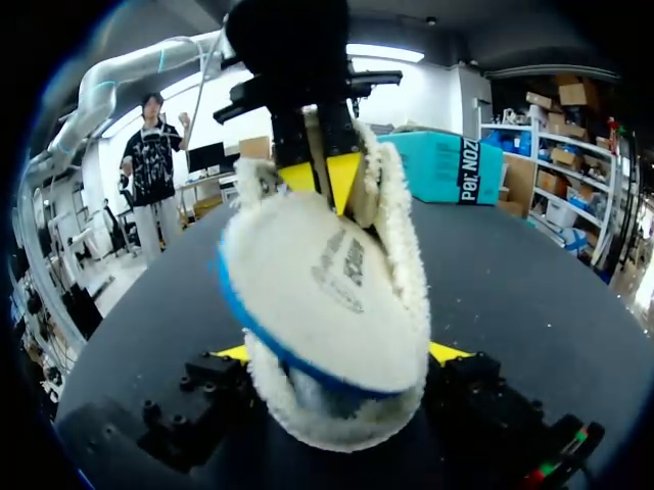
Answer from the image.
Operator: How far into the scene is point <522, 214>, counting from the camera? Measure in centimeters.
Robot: 139
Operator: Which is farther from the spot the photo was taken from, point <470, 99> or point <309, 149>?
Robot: point <470, 99>
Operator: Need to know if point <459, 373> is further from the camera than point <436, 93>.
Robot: nope
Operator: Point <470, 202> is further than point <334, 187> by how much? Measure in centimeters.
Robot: 28
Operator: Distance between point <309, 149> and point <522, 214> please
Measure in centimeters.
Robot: 212
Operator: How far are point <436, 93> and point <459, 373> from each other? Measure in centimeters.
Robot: 416
